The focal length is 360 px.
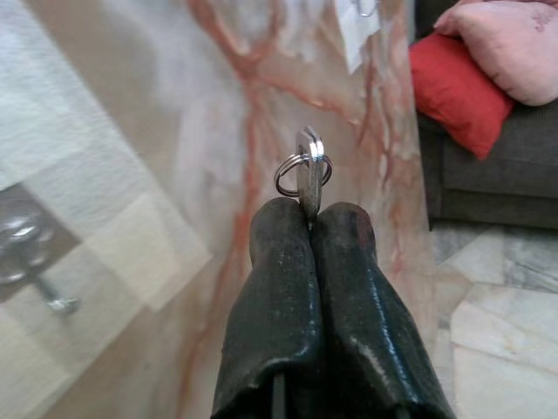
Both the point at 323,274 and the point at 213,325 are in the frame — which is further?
the point at 213,325

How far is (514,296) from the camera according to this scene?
40.20 inches

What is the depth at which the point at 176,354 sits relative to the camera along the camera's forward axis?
0.482 ft

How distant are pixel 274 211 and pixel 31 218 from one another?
70 millimetres

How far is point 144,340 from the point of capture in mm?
133

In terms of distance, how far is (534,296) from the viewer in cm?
100.7

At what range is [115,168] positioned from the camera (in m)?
0.121

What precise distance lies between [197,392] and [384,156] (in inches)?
11.45

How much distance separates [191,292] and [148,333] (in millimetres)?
24

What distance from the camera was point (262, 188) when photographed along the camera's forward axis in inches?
7.63

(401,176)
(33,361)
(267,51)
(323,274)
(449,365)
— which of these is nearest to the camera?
(323,274)

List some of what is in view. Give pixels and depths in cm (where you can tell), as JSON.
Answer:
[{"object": "split ring", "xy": [289, 175]}, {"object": "small silver key", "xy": [309, 169], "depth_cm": 8.8}, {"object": "hook", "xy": [36, 282], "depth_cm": 10.2}]

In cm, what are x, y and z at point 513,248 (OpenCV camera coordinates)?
(75.3, 12.2, 114.6)

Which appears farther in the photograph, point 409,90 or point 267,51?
point 409,90

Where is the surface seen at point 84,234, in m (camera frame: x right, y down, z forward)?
(-0.063, 0.007, 0.113)

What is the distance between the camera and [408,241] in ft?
1.544

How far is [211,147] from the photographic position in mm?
160

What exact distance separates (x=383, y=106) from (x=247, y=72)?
0.724 ft
